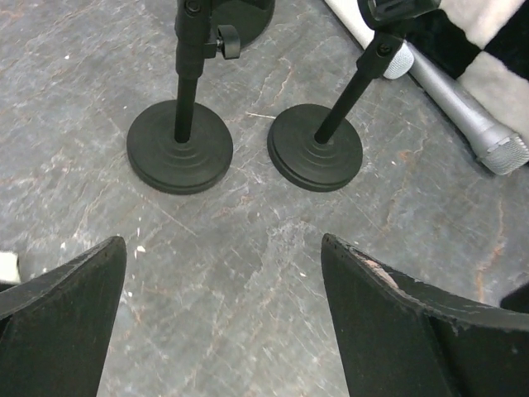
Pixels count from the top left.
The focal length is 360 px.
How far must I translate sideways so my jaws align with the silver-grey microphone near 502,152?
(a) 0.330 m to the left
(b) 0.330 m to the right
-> (b) 0.330 m to the right
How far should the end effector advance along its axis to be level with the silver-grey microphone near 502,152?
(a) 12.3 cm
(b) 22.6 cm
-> (b) 22.6 cm
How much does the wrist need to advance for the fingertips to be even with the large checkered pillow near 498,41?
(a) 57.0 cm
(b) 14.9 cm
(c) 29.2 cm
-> (c) 29.2 cm
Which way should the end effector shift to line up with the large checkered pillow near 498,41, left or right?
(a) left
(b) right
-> (b) right
